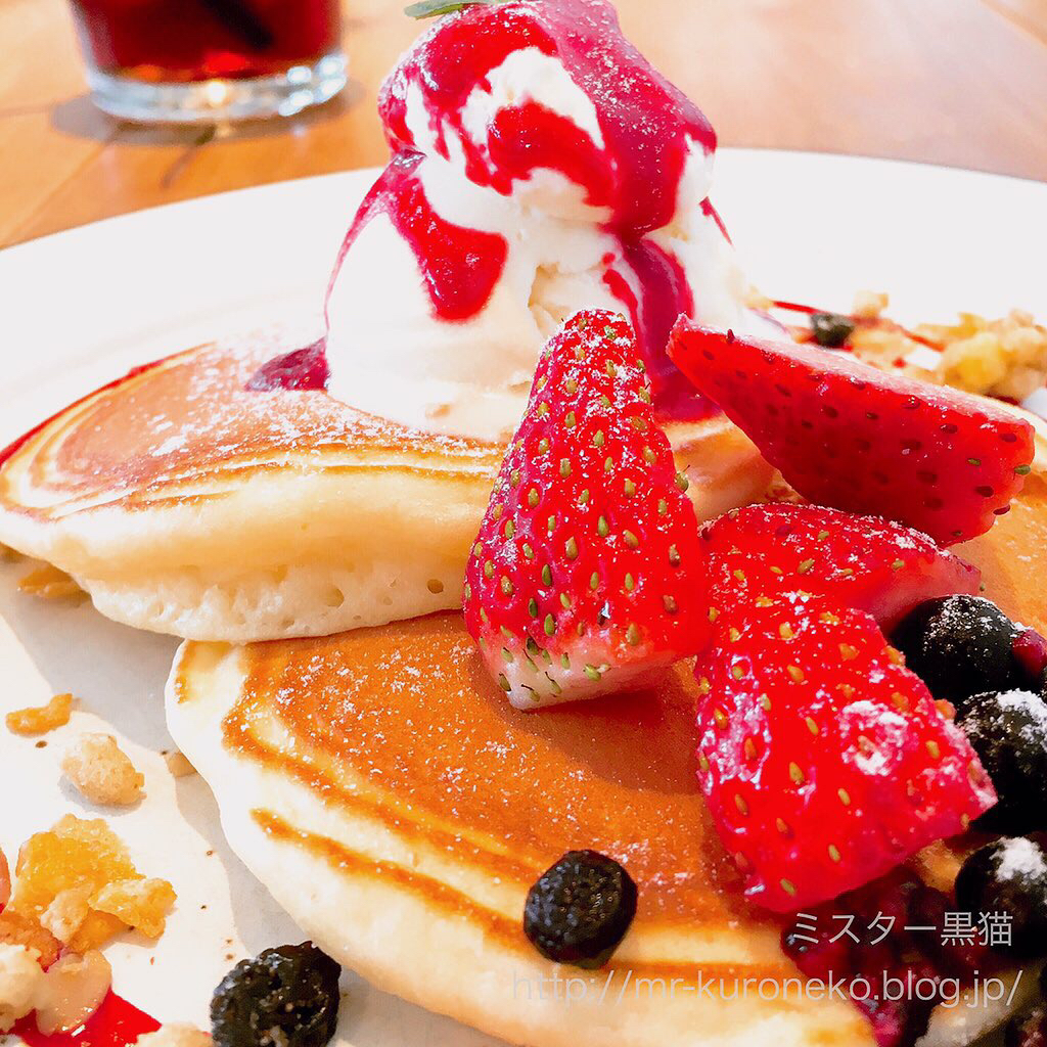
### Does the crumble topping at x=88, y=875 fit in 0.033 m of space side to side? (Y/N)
Y

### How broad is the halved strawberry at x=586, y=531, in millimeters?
The real-world width of the halved strawberry at x=586, y=531 is close to 20 mm.

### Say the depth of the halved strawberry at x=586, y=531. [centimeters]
The z-distance from the camera to the halved strawberry at x=586, y=531 is 15.2 cm.

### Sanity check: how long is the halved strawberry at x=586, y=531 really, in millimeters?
Measured along its longest side, the halved strawberry at x=586, y=531 is about 35 mm.

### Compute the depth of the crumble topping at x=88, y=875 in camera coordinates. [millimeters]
The crumble topping at x=88, y=875 is at a depth of 164 mm.

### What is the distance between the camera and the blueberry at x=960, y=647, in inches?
From the lens, the blueberry at x=960, y=647 is about 6.1 in away.

